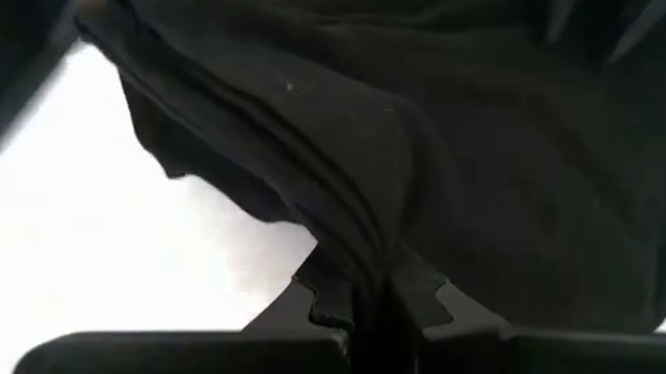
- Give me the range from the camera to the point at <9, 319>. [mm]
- about 230mm
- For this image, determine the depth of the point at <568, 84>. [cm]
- about 22.6cm
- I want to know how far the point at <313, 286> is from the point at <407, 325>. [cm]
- about 1.7cm
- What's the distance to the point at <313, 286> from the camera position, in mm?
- about 72mm
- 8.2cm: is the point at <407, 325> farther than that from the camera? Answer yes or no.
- no
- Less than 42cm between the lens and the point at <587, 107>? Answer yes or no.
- yes
